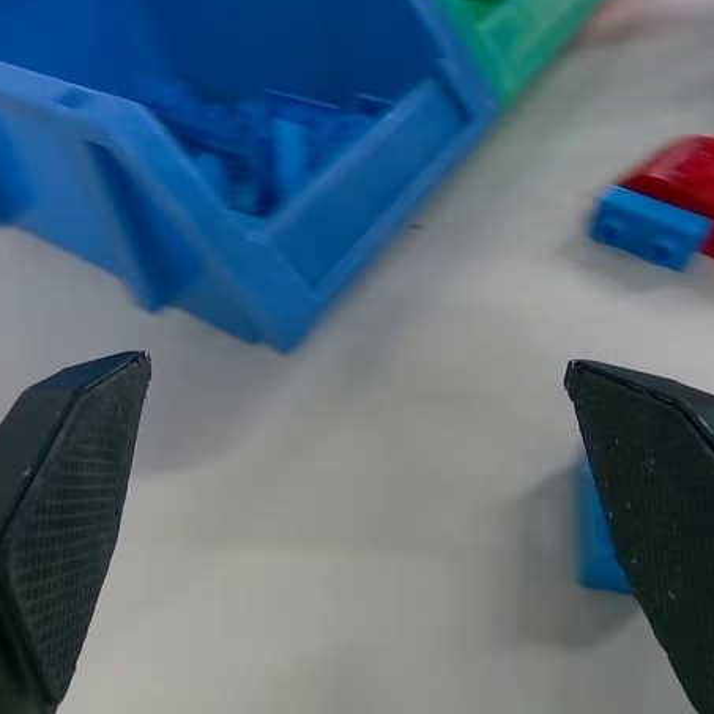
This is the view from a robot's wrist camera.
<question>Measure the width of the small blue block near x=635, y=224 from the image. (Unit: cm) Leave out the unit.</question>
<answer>1.7</answer>
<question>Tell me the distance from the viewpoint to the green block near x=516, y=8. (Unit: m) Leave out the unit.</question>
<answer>0.235</answer>
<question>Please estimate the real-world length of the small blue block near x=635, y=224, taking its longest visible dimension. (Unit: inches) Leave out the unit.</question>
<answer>1.3</answer>
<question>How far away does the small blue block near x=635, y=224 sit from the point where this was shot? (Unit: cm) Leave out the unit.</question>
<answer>19.7</answer>
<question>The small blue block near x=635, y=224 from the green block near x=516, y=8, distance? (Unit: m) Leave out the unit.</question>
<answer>0.101</answer>
